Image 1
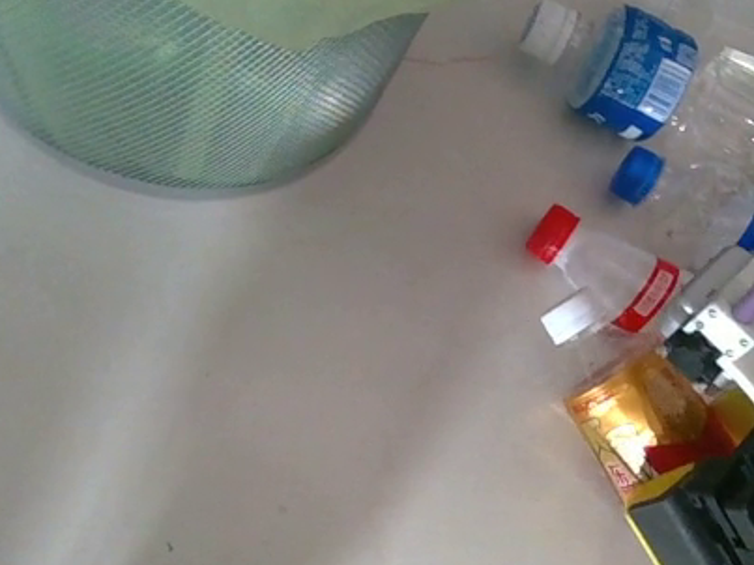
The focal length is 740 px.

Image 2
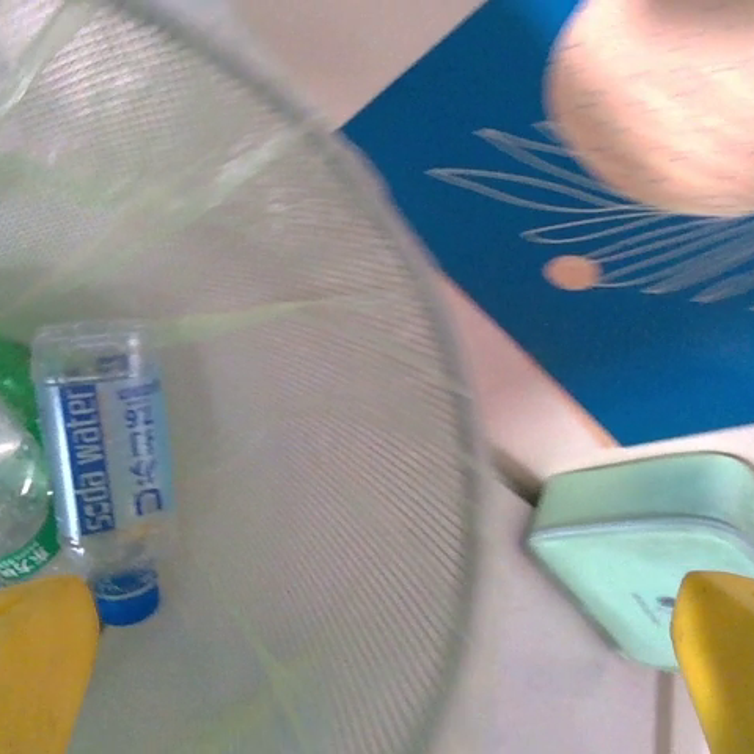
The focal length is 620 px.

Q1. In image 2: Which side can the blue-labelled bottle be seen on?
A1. Left

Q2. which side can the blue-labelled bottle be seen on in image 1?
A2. Right

